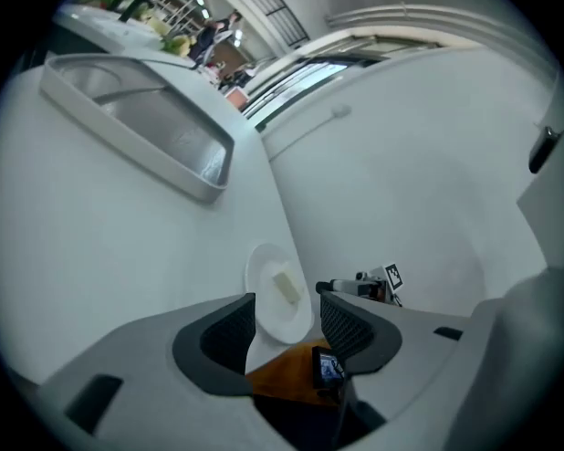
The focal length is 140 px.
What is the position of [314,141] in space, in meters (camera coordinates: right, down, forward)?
(0.174, -0.454, 0.670)

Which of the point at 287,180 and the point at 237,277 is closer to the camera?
the point at 237,277

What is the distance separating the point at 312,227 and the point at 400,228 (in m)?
0.320

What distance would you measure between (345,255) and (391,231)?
178 mm

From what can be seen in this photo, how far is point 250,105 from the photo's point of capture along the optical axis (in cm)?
209.3

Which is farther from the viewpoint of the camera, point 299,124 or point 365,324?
point 299,124

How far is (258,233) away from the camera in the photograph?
11.00 inches

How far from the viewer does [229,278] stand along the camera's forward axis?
0.176 metres

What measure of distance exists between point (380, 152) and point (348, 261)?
47.9 cm

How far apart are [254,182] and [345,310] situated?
369mm

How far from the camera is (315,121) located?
710 millimetres

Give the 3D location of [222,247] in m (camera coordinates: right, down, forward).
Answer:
(-0.086, 0.032, 0.188)

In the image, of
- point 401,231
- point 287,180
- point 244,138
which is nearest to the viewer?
point 401,231

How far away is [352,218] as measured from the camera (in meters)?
0.474

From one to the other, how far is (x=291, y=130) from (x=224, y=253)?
91.1 centimetres

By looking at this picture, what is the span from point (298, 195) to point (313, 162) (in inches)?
7.64

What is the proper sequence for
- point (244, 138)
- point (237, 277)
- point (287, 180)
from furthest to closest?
point (287, 180), point (244, 138), point (237, 277)

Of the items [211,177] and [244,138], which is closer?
[211,177]

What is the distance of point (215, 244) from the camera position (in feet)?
0.598

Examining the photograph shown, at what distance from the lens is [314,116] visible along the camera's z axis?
0.726 metres

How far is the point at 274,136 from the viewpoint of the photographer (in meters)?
0.867

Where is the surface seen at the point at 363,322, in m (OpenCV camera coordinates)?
(0.034, 0.041, 0.045)

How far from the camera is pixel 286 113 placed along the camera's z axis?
0.886 m
